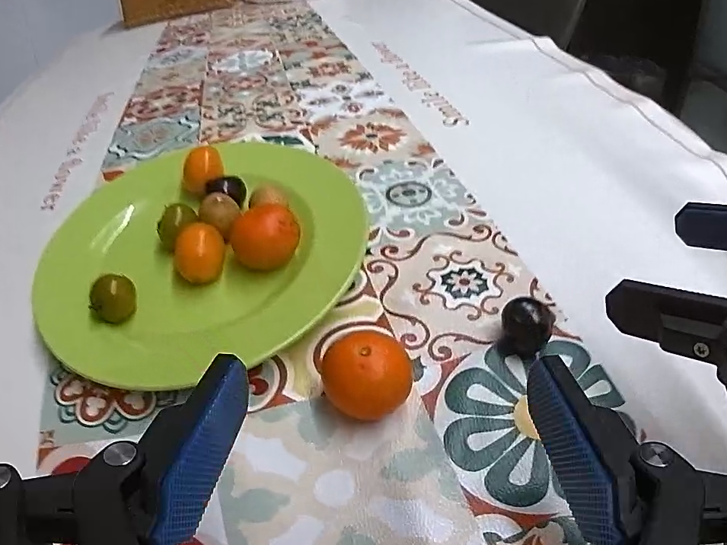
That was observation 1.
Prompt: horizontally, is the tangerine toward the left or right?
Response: left

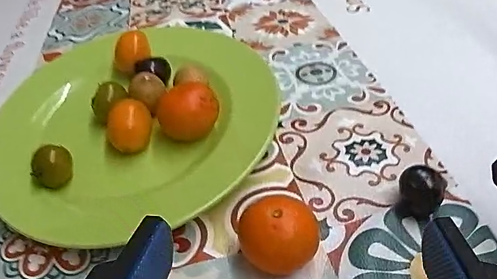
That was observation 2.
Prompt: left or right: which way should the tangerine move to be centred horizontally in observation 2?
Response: right

